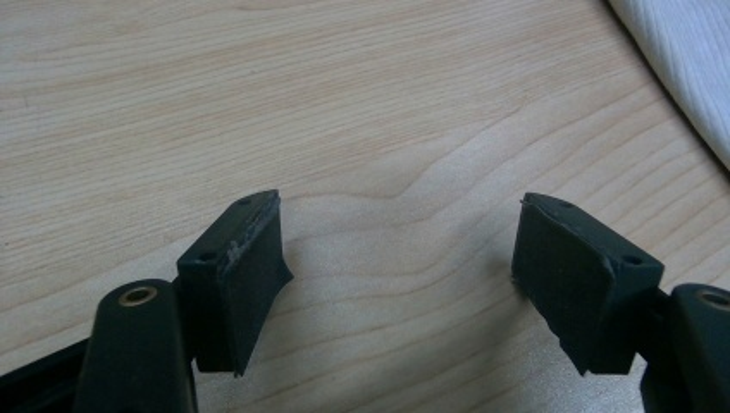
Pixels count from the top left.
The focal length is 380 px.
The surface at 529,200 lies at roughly 85 mm from the camera.
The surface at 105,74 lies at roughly 141 mm from the camera.
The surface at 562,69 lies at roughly 142 mm from the camera.
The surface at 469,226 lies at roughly 111 mm from the camera.
